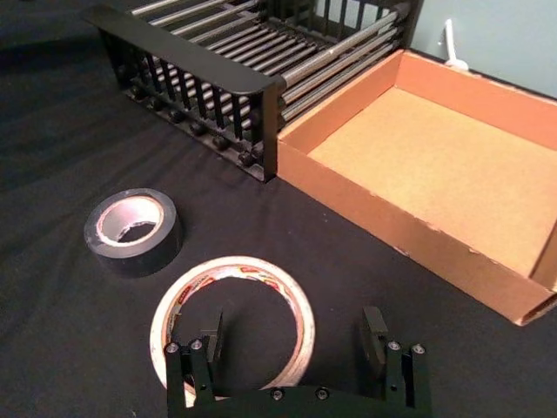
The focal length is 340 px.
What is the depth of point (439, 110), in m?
0.353
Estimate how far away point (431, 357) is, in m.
0.194
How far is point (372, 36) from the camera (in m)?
0.317
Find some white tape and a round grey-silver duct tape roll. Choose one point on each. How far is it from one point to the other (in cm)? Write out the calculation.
White tape: pixel (242, 267), depth ≈ 22.6 cm
Round grey-silver duct tape roll: pixel (132, 231), depth ≈ 25.1 cm
Difference across the image ≈ 8.6 cm
Depth difference = 25.1 − 22.6 = 2.5 cm
Straight-line distance = √(difference across the image² + depth difference²) = √(8.6² + 2.5²) = 9.0 cm
